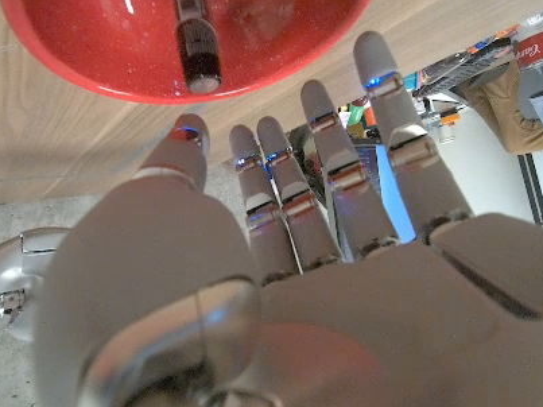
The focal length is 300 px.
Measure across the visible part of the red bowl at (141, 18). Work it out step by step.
True span ≈ 15.8 cm
Edge pixels: (7, 18), (356, 18)
Apparent span = 356 - 7 = 349 px
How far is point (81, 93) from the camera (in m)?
0.28
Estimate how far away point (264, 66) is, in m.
0.21
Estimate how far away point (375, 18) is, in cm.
26.9
